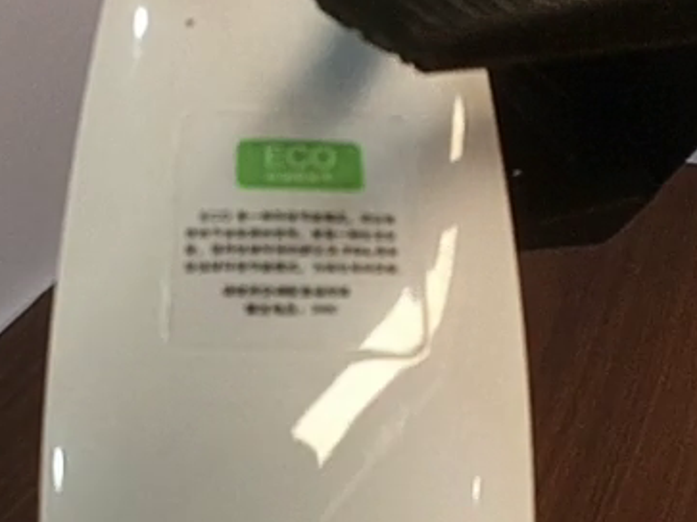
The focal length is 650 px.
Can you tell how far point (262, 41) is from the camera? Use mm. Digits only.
81
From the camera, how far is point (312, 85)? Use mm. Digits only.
79
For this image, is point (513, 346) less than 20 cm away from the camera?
yes
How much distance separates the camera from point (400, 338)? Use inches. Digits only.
2.8
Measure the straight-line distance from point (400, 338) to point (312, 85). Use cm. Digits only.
3.3
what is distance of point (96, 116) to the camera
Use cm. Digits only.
7.5
